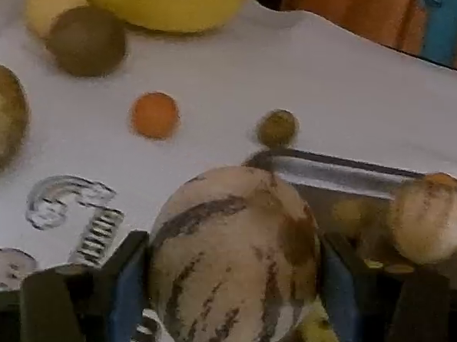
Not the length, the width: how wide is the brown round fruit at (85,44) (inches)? 2.4 inches.
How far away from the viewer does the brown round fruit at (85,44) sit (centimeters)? 42.7 centimeters.
